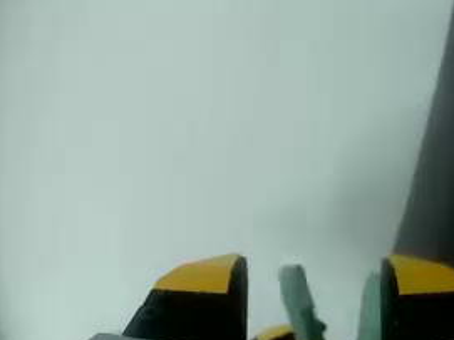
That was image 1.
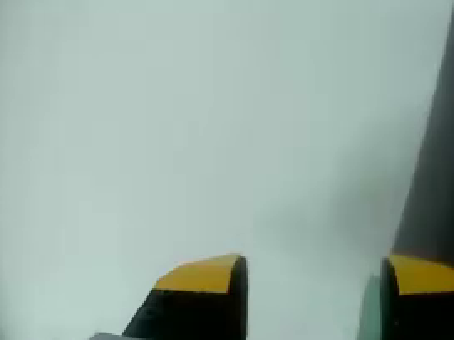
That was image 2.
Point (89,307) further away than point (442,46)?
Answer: yes
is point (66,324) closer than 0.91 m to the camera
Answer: no
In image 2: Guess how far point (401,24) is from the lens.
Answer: Approximately 0.50 m.
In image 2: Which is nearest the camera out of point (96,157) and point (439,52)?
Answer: Point (439,52) is in front.
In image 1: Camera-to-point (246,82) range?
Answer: 0.64 m or so.
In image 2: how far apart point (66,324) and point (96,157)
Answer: roughly 0.74 m
